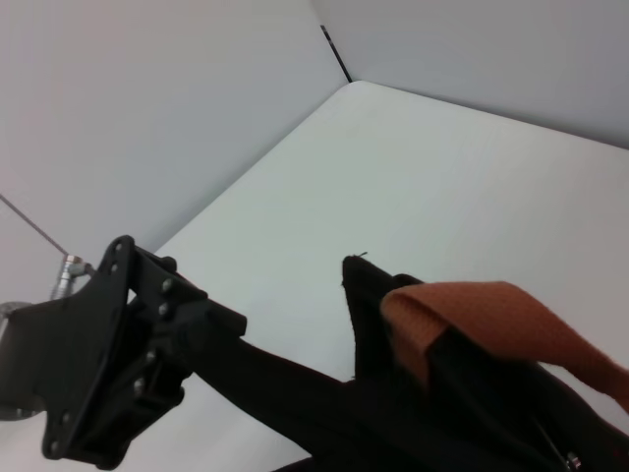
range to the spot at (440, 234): 517 millimeters.
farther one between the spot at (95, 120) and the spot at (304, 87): The spot at (304, 87).
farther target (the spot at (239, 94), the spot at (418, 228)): The spot at (239, 94).
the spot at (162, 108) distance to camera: 688 millimeters.
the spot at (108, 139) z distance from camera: 668 millimeters.
